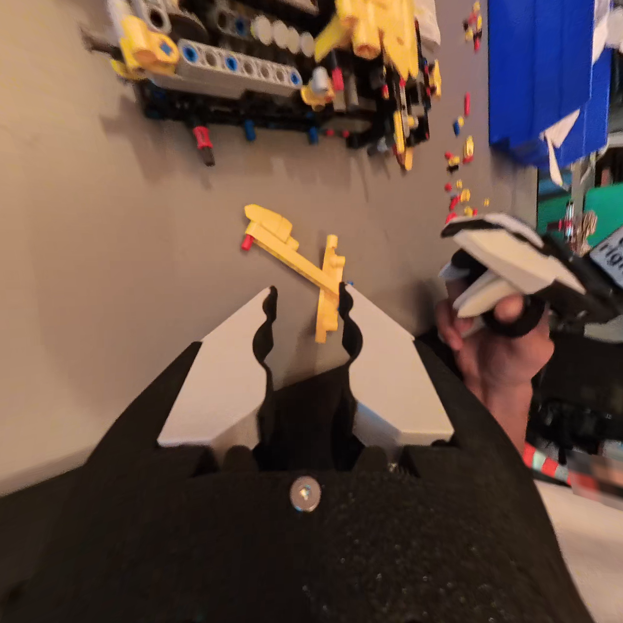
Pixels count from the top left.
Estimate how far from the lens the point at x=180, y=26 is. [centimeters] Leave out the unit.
10.6
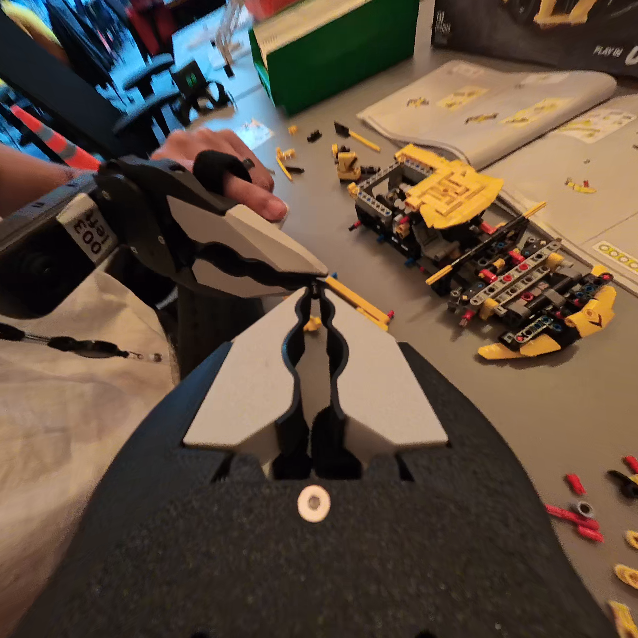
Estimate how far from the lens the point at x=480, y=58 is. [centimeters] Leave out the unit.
43.9
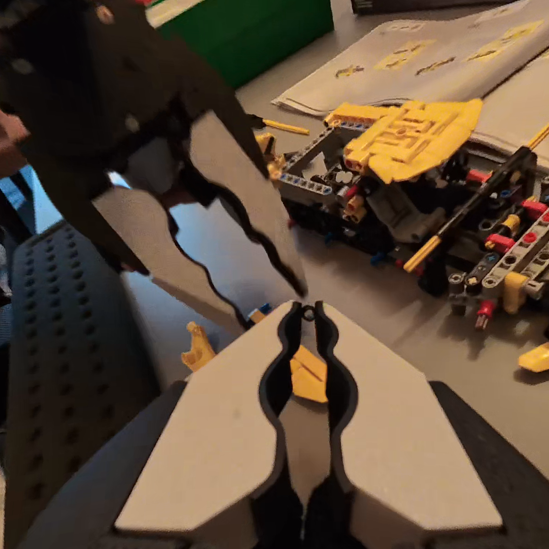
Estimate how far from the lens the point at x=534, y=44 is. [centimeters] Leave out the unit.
33.7
